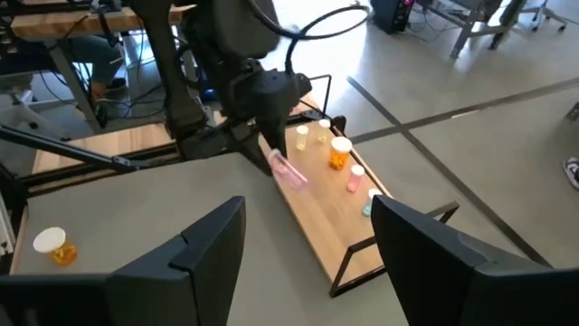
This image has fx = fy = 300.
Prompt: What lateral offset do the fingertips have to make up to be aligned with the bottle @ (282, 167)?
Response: 18 mm left

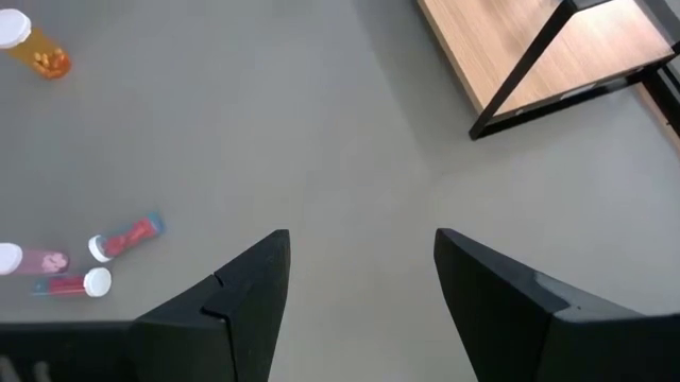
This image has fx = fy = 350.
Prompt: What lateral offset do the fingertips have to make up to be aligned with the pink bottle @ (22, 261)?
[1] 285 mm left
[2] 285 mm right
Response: 1

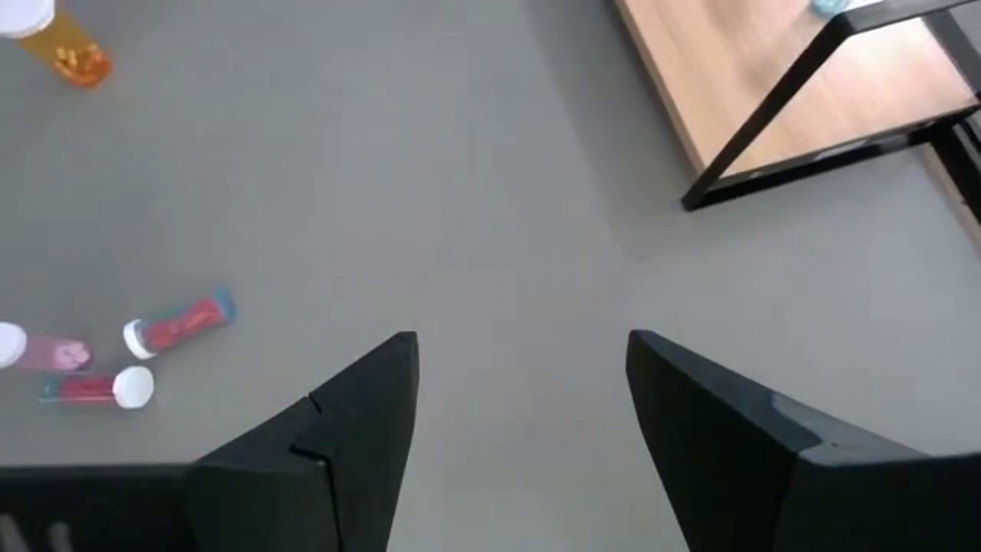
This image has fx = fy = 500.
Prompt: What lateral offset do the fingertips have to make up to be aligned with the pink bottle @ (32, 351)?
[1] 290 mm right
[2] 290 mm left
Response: 2

